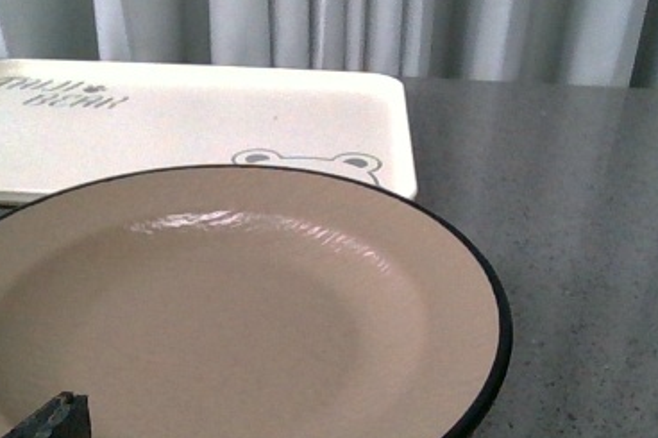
The camera sees the plate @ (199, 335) at a depth of 302 mm.
To line up with the plate, the gripper must shift left.
